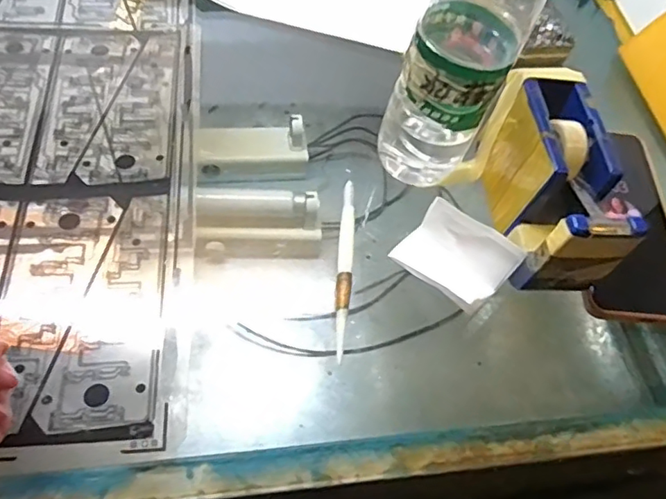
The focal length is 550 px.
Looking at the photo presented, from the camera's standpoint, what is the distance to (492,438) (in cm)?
32.8

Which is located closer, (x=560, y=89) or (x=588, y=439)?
(x=588, y=439)

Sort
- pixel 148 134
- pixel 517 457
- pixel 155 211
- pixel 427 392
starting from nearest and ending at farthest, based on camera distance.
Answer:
pixel 517 457 < pixel 155 211 < pixel 148 134 < pixel 427 392

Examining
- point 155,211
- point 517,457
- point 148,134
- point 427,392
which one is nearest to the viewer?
point 517,457

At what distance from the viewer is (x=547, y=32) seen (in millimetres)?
515

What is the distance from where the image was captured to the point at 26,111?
400 mm

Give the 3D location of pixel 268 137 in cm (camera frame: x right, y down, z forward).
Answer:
(-7.1, -12.2, 59.5)

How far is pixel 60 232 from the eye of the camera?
1.150 ft

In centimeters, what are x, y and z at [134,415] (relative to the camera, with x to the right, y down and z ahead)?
(-11.0, 9.2, 29.6)

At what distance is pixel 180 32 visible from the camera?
0.459m

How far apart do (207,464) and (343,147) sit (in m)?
0.423

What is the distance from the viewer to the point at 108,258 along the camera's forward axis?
34.5cm

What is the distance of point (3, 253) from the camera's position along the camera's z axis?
33.7 cm

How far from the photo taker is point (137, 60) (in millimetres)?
438

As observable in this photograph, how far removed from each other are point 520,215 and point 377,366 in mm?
215

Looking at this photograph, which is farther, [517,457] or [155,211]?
[155,211]

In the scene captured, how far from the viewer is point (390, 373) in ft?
1.692

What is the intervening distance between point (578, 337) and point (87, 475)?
469 millimetres

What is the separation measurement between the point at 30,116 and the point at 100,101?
0.052 metres

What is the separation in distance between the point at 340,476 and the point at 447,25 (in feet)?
0.934

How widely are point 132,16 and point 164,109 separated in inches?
4.50

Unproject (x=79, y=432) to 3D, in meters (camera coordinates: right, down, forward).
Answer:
(-0.137, 0.099, 0.288)

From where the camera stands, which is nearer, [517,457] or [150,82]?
[517,457]
